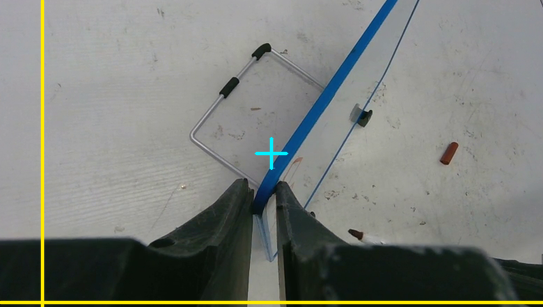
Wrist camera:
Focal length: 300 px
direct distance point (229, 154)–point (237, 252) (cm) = 25.2
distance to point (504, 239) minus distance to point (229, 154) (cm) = 12.1
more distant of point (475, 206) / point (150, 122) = point (475, 206)
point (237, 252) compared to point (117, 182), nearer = point (237, 252)
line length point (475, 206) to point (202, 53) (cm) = 45.3
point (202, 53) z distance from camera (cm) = 35.3
